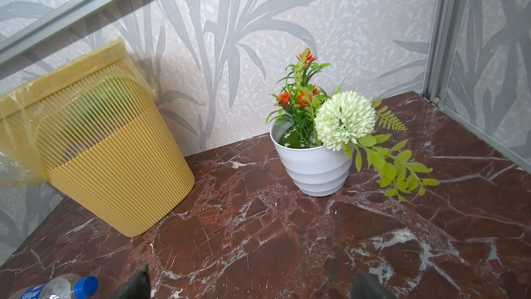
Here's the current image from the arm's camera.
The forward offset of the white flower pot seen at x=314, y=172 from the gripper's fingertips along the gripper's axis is 20.2 cm.
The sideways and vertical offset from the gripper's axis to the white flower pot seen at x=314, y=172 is 10.1 cm to the right and 5.9 cm down.
